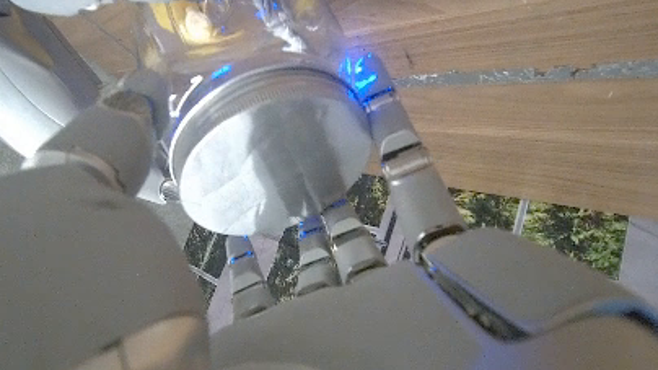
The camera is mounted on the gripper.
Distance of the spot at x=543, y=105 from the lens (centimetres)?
approx. 36.4 cm

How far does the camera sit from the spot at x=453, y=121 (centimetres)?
approx. 44.6 cm

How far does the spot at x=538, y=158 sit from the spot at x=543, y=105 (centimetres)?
approx. 10.2 cm

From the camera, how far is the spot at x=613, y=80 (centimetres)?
approx. 30.9 cm

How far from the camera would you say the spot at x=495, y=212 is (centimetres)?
approx. 56.7 cm

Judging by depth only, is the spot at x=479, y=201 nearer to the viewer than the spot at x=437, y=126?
no

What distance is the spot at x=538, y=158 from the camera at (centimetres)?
approx. 44.7 cm

